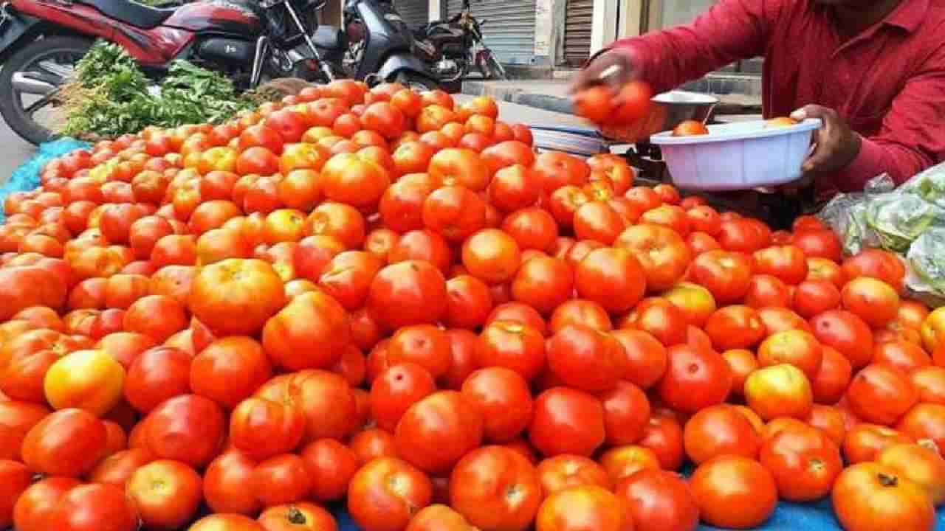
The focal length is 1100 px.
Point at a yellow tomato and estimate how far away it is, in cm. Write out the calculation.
Location: (85, 382)
Opposite edges: (43, 383), (124, 380)
Size in pixels = √((124 − 43)² + (383 − 380)²) = 81 px
Real size ≈ 7.1 cm
Depth = focal length × real size ÷ size in pixels = 1100 × 7.1 ÷ 81 = 96.4 cm
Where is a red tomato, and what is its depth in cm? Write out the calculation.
Location: (438, 431)
Opposite edges: (400, 454), (478, 408)
Size in pixels = √((478 − 400)² + (454 − 408)²) = 91 px
Real size ≈ 7.5 cm
Depth = focal length × real size ÷ size in pixels = 1100 × 7.5 ÷ 91 = 90.7 cm
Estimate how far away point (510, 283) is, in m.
1.107
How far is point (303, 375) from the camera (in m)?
0.961
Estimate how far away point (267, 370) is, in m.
0.979
